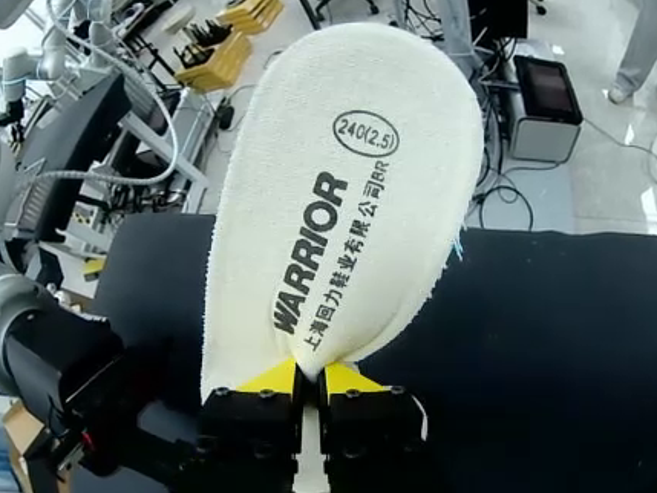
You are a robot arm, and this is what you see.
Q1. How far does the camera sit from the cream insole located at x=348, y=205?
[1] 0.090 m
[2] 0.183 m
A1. 1

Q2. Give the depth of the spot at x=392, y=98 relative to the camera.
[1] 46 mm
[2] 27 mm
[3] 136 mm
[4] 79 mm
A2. 4

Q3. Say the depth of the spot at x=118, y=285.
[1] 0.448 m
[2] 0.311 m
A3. 1

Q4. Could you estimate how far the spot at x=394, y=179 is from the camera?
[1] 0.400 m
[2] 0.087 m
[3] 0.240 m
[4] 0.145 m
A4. 2

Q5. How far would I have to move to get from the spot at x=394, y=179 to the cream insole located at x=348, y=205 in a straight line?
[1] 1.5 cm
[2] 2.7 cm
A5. 1

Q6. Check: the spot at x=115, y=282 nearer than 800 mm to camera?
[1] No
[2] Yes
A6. 2

